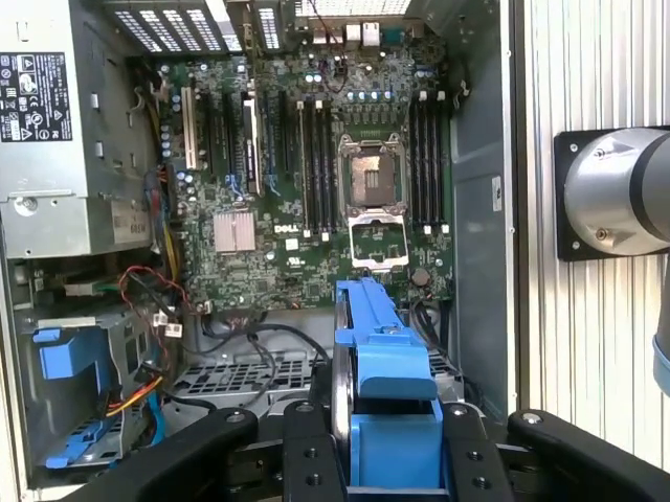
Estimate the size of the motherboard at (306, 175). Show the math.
Physical size ≈ 30.6 cm
Edge pixels: (174, 183), (449, 167)
Apparent size = √((449 − 174)² + (183 − 167)²) = 275 px
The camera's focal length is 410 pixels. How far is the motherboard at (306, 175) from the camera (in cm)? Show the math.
Depth = focal length × physical size ÷ apparent size = 410 × 30.6 ÷ 275 = 45.6 cm
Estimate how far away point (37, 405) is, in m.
0.340
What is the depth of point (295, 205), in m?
0.461
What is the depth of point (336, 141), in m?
0.458
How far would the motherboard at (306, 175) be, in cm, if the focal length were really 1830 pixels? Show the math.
Depth = focal length × physical size ÷ apparent size = 1830 × 30.6 ÷ 275 = 203.6 cm
